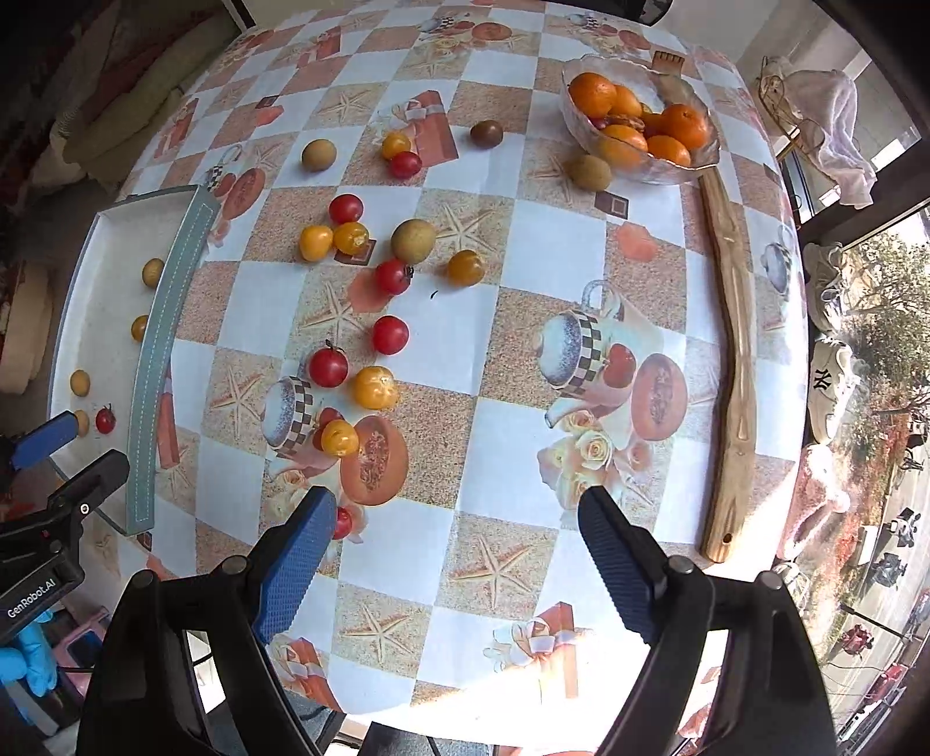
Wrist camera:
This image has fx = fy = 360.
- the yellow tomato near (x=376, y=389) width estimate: 2.4 centimetres
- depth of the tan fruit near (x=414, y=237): 18.7 centimetres
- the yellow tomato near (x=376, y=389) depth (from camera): 18.6 centimetres
